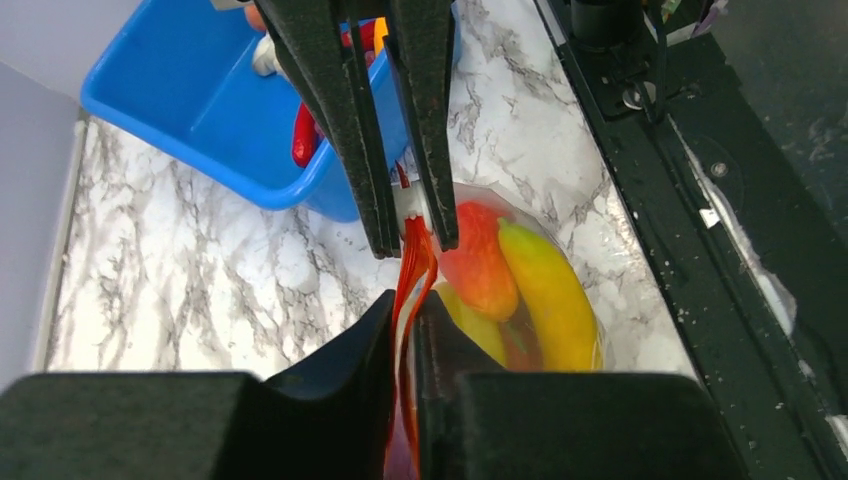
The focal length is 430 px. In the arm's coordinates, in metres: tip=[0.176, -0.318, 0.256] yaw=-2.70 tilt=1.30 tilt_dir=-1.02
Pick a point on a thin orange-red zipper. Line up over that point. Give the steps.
Thin orange-red zipper: pixel (411, 262)
Spot straight below the gripper: (519, 374)
Error right in the picture ≈ 0.016 m (measured parallel to the ground, though from here the point appears left of the landing spot)
Error up in the picture ≈ 0.000 m
Picture right, in the arm's axes = (cos(yaw), sin(yaw)) = (cos(-2.70), sin(-2.70)) = (-0.904, -0.427)
Picture up, in the arm's axes = (-sin(yaw), cos(yaw)) = (0.427, -0.904)
Move = error right × picture right + error up × picture up = 0.016 × (-0.904, -0.427) + 0.000 × (0.427, -0.904) = (-0.014, -0.007) m
New position = tip + move = (0.176, -0.318) + (-0.014, -0.007) = (0.162, -0.325) m
Distance to move = √((-0.014)² + (-0.007)²) = 0.016 m
Lined up already (within 0.02 m)? 0.016 < 0.02, so yes
